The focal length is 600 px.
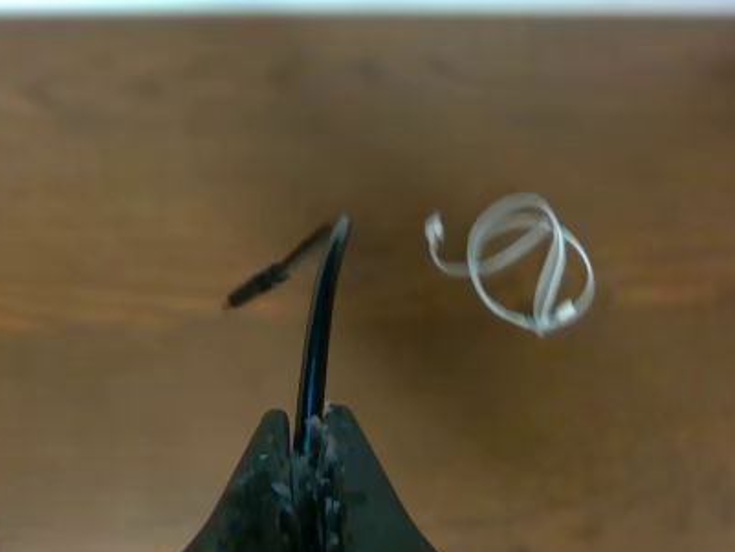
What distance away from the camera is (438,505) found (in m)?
0.447

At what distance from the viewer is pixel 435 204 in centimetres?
55.5

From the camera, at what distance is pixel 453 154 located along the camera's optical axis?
58.1cm

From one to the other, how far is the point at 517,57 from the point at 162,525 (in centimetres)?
56.0

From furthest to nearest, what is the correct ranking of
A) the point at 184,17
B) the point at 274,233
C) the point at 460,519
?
the point at 184,17 → the point at 274,233 → the point at 460,519

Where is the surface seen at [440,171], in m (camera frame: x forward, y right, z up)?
(0.571, 0.067, 0.099)

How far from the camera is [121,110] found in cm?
54.8

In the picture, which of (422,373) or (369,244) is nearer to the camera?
(422,373)

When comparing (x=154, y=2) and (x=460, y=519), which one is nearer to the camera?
(x=460, y=519)

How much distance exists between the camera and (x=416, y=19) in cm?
65.0

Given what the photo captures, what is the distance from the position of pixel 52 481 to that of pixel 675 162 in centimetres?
62.2

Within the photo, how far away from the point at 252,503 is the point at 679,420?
51.2cm

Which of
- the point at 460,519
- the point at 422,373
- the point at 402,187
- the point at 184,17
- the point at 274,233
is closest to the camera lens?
the point at 460,519

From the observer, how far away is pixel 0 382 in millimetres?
430

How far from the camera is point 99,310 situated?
1.527ft

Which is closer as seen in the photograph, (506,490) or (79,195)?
(506,490)

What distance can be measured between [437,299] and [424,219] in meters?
0.078

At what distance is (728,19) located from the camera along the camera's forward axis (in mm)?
714

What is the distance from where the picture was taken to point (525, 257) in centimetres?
54.3

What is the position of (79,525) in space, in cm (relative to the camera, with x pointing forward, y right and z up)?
(40.1, -20.2, -17.6)

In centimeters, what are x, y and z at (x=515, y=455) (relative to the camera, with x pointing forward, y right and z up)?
(47.1, 11.0, -13.6)

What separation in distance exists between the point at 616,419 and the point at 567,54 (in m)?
0.386

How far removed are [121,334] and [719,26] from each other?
0.718 metres
